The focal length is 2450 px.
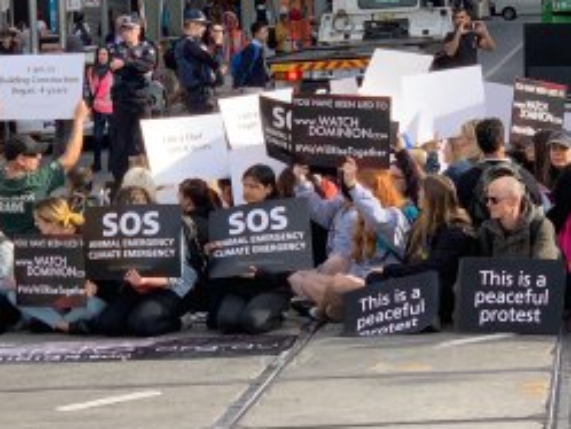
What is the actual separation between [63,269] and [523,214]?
286 cm

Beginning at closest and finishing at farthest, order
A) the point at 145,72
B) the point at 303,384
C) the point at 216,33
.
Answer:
the point at 303,384 → the point at 145,72 → the point at 216,33

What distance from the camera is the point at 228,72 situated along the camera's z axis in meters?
38.8

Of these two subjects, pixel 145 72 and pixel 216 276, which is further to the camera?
pixel 145 72

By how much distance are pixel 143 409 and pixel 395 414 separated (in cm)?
133

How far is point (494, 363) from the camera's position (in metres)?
13.1

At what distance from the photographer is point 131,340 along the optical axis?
1489 centimetres

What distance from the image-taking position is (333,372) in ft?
43.1

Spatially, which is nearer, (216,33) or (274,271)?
(274,271)

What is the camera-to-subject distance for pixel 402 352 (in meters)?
13.8

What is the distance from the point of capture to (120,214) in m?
15.0

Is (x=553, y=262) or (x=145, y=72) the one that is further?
(x=145, y=72)

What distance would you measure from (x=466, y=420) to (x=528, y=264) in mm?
3102

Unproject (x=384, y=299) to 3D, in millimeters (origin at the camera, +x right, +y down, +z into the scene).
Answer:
(582, 501, 14477)

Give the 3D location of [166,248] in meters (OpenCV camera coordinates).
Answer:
(-0.73, 0.21, 15.12)

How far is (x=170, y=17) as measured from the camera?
53.4 meters

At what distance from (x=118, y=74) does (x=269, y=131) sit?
8040mm

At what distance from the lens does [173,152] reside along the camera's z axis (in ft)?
54.6

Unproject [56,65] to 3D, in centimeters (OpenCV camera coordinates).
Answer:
(-177, -115, 1905)

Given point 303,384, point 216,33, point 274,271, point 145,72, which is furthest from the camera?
point 216,33

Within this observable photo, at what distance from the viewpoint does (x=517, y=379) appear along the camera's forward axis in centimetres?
1251

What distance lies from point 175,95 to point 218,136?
36.3ft

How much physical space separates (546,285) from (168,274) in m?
2.43
